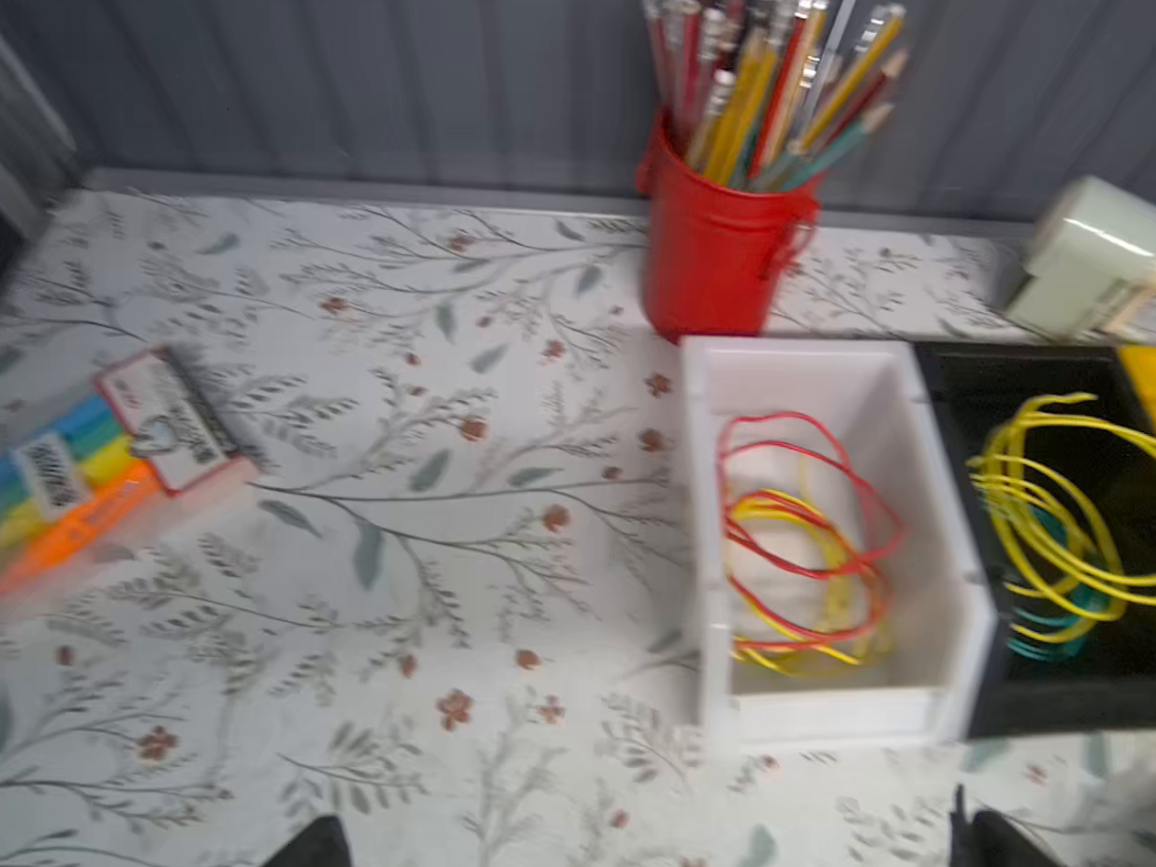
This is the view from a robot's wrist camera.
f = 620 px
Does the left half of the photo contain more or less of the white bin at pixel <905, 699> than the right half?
less
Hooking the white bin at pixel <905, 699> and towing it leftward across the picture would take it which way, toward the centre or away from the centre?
toward the centre
